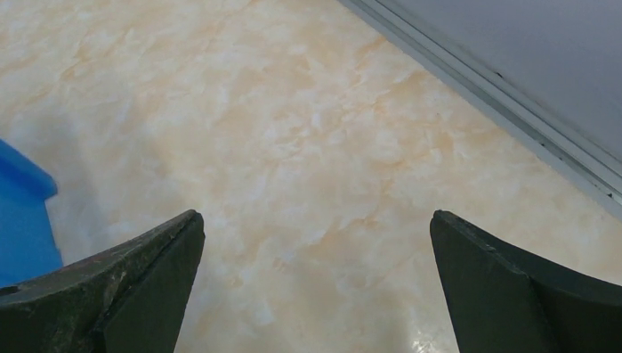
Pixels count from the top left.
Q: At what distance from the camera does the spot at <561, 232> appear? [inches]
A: about 9.0 in
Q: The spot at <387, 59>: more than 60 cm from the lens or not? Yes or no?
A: no
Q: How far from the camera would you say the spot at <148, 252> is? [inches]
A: about 4.1 in
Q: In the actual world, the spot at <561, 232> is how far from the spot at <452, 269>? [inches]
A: about 5.9 in
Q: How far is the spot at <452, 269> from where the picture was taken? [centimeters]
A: about 12.6 cm
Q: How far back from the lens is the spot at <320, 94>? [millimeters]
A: about 305 mm
